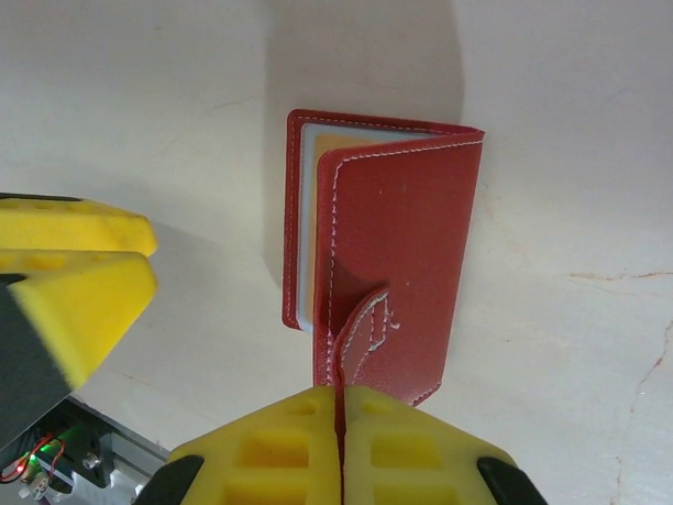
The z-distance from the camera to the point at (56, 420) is 36.1 centimeters.
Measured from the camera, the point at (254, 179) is 20.4 centimeters away.
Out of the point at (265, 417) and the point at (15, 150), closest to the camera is the point at (265, 417).
